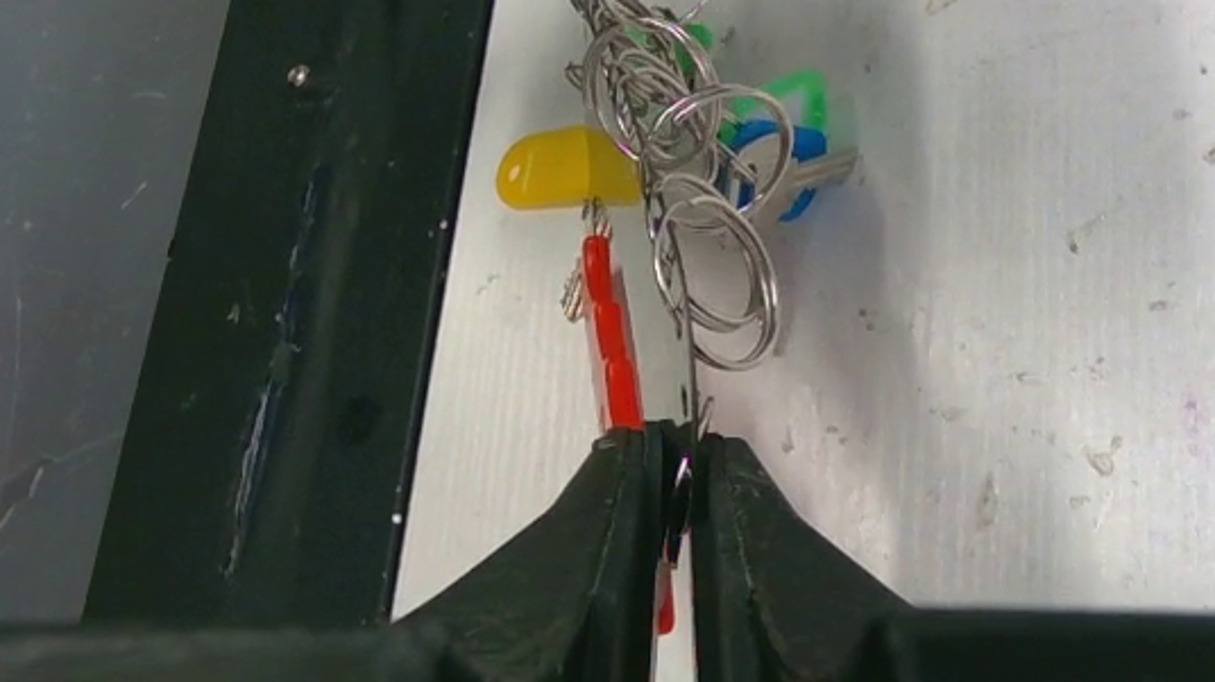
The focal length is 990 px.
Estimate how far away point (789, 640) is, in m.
0.072
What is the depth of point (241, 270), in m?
0.333
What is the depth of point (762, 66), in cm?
25.5
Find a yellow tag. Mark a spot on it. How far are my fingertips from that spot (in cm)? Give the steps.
Where the fingertips would meet: at (673, 461), depth ≈ 14.9 cm
Yellow tag: at (563, 166), depth ≈ 26.5 cm
Ahead = object depth - fingertip depth = 26.5 - 14.9 = 11.6 cm
Right of the fingertips ≈ -3.2 cm
Down from the fingertips ≈ -6.5 cm
Straight-line distance = √(ahead² + right² + down²) = √(11.6² + (-3.2)² + (-6.5)²) = 13.7 cm
